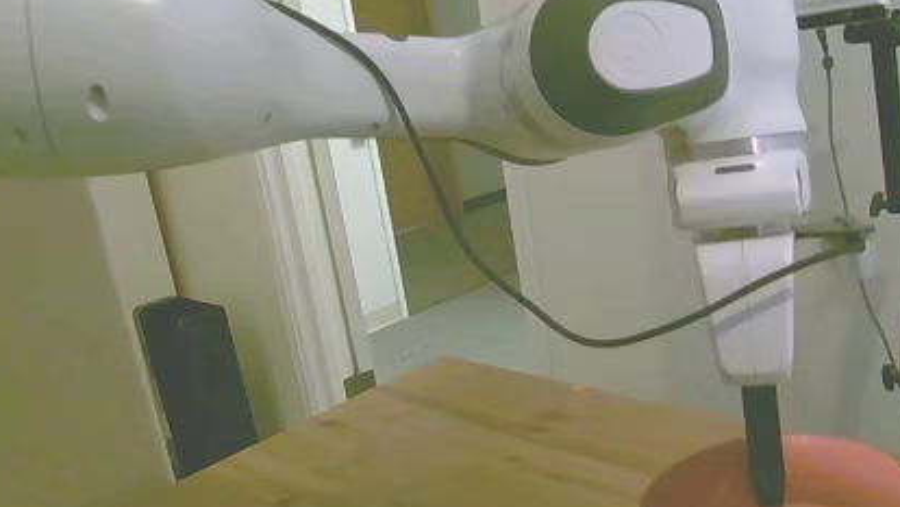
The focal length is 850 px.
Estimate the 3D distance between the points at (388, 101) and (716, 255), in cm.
21.6
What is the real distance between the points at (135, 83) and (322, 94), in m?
0.136
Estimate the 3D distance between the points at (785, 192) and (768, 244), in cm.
2.8
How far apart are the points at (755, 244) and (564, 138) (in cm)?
11.5
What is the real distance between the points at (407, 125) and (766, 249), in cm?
22.9
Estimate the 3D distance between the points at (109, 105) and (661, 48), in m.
0.254
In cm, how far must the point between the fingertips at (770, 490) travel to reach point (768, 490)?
0.9
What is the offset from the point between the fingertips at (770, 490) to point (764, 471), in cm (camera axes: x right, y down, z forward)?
-0.7, -1.5, -1.1
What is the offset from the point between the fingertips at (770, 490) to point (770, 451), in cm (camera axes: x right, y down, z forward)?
-0.4, -2.8, -1.6
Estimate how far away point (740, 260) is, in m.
0.432
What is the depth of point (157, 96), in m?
0.358
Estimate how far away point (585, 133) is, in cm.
44.3
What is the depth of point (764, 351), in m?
0.428
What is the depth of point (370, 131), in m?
0.510
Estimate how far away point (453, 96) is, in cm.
52.8
